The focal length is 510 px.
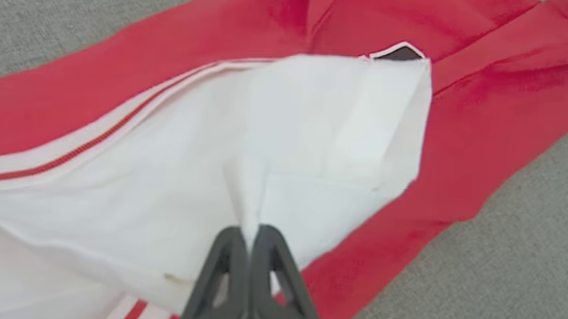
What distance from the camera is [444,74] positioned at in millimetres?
252

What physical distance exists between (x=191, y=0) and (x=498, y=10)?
0.17 meters

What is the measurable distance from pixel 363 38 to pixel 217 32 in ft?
0.24

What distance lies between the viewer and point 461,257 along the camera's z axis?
0.23m

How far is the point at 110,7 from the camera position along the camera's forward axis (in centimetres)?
19.8

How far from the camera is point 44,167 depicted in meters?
0.15

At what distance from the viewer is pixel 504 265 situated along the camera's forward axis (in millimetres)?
238

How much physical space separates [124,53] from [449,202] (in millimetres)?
143

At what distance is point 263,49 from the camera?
8.53 inches

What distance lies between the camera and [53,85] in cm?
16.5

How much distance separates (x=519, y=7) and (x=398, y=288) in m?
0.18

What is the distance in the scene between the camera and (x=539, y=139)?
0.876 feet

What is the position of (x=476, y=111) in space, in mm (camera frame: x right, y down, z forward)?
(89, -22, 253)

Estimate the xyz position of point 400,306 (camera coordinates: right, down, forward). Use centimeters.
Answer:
(4.6, 5.8, 20.2)

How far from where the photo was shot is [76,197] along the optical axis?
146 mm

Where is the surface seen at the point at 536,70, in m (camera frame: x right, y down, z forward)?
(0.132, -0.046, 0.290)

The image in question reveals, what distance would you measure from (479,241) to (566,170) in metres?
0.09

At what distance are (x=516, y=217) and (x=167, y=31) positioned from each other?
0.18 m
